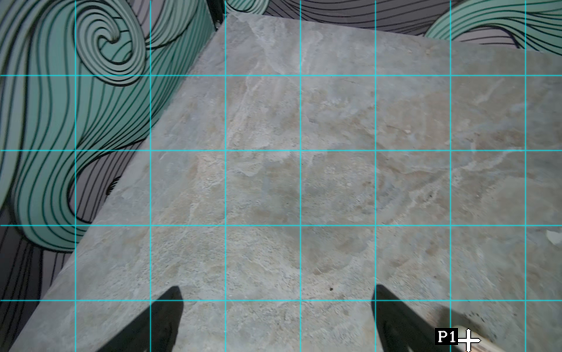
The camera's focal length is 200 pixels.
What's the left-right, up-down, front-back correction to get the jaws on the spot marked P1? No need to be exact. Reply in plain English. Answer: Move the gripper 19 cm to the right, 13 cm down and 4 cm forward.
